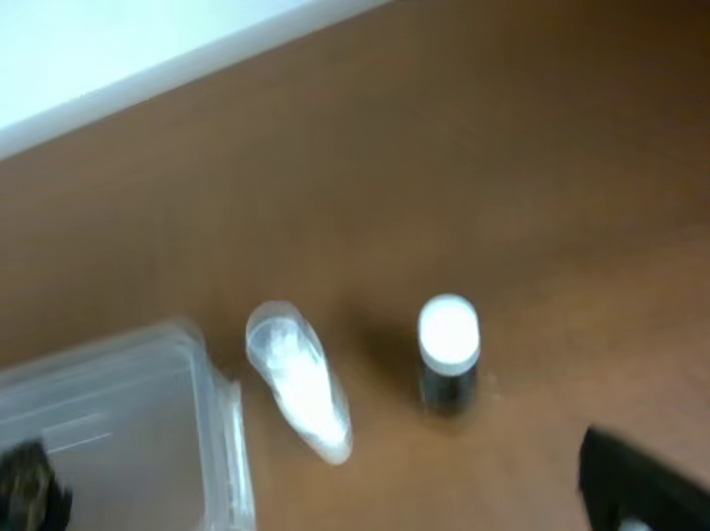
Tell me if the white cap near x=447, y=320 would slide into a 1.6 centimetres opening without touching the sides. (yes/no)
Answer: No
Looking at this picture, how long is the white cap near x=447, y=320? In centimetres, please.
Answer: 4.2 centimetres
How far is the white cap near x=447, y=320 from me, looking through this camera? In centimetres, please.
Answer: 26.3 centimetres
